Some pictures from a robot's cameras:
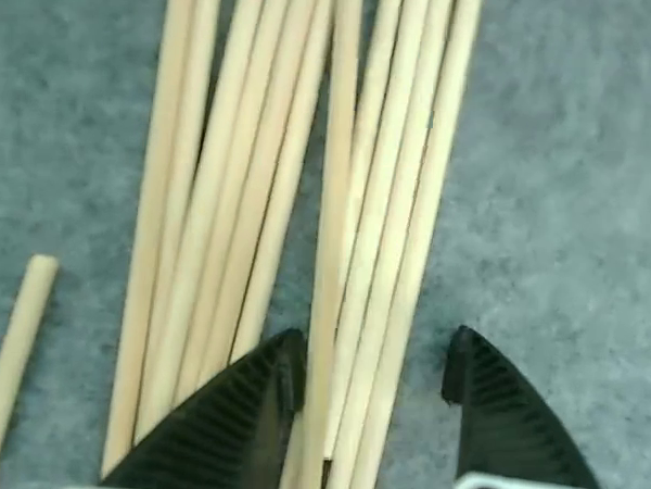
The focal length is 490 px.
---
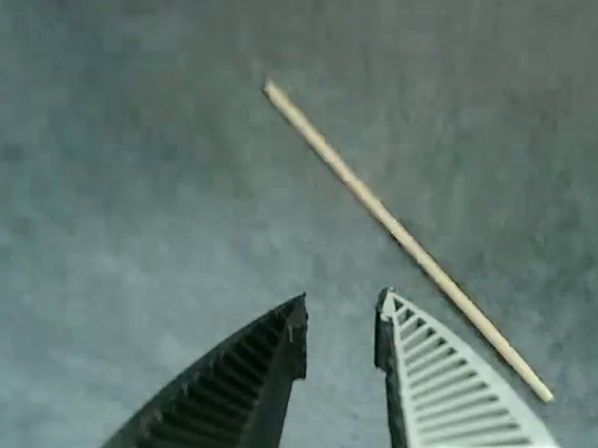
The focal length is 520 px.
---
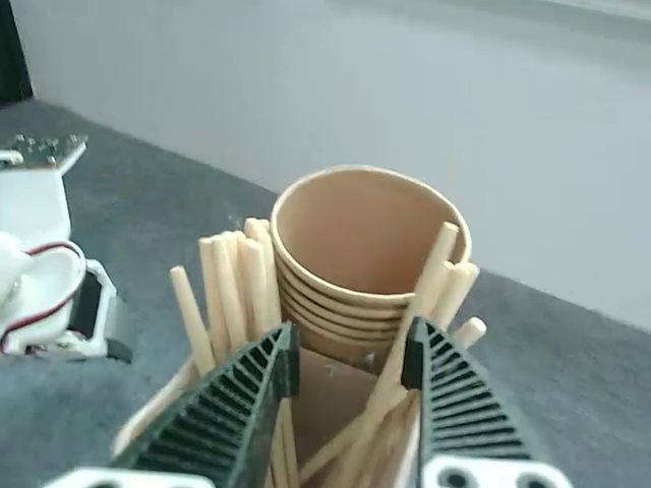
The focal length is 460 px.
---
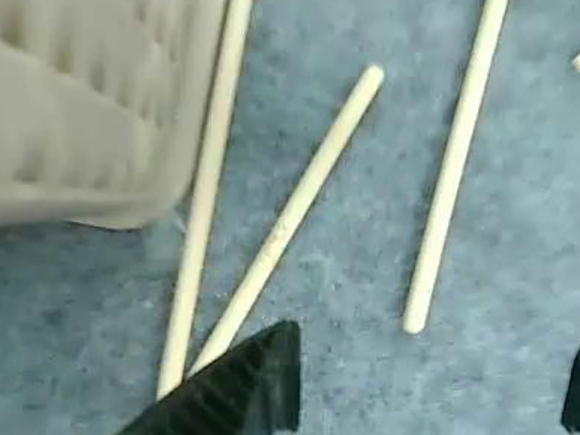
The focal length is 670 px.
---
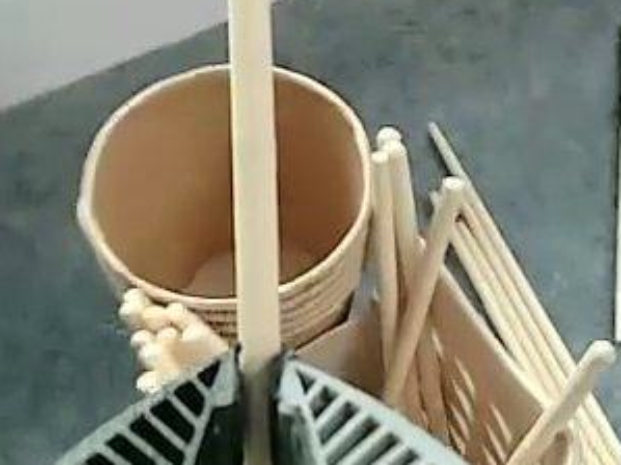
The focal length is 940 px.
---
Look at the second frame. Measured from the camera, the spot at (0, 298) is 23.2 cm away.
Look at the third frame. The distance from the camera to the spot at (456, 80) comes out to 41.3 cm.
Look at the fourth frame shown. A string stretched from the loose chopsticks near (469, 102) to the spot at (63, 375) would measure 12.9 cm.
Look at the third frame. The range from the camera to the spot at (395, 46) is 42.2 cm.
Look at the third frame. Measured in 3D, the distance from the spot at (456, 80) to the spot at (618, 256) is 22.5 cm.
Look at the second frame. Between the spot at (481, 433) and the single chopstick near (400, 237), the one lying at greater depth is the single chopstick near (400, 237).
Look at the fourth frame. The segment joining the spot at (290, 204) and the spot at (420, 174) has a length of 3.6 cm.
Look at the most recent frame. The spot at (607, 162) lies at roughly 48.5 cm from the camera.
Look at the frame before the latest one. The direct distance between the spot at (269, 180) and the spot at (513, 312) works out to 7.5 cm.
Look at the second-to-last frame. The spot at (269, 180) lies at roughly 18.4 cm from the camera.
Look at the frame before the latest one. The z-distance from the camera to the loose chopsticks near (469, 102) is 17.6 cm.
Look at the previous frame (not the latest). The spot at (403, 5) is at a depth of 18.5 cm.
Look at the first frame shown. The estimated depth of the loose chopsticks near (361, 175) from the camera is 11.5 cm.
